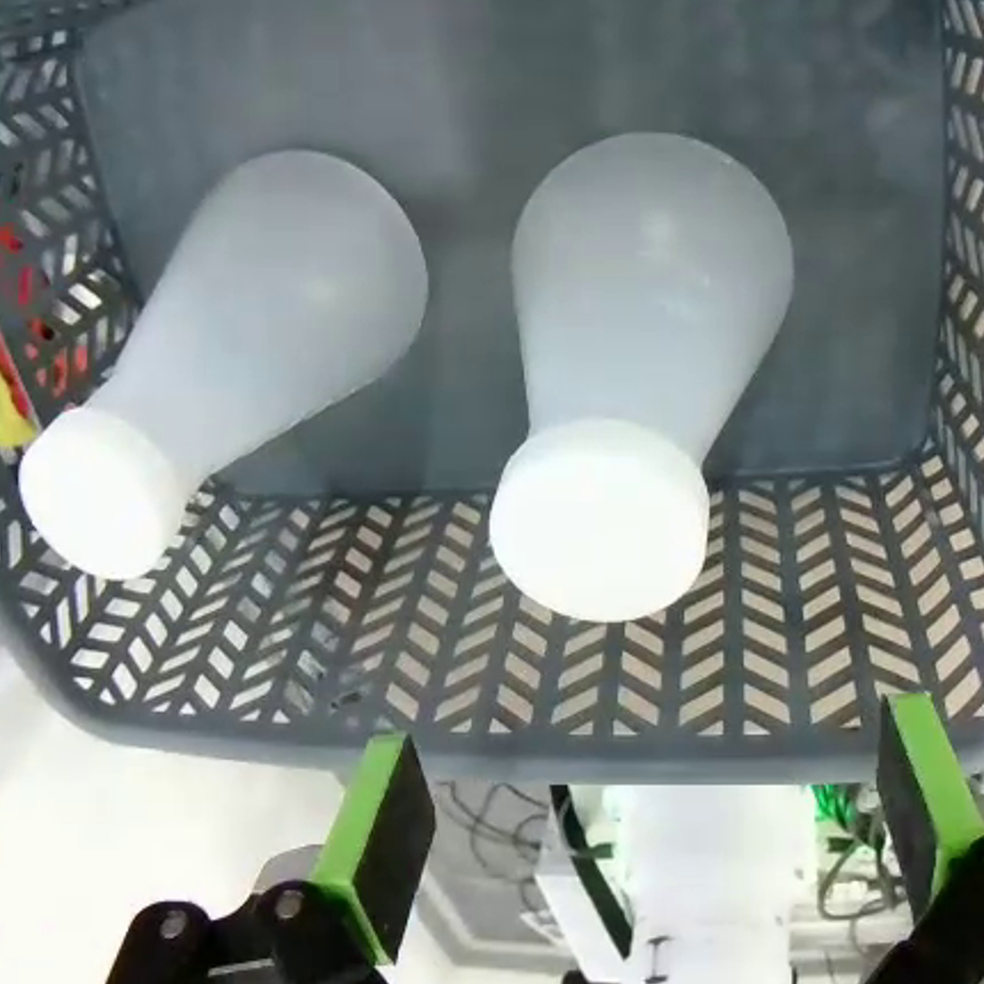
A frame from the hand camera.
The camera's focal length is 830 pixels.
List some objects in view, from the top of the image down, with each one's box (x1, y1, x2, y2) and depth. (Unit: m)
- white plastic bottle: [490, 135, 794, 622]; 0.183 m
- white plastic bottle: [21, 151, 428, 579]; 0.205 m

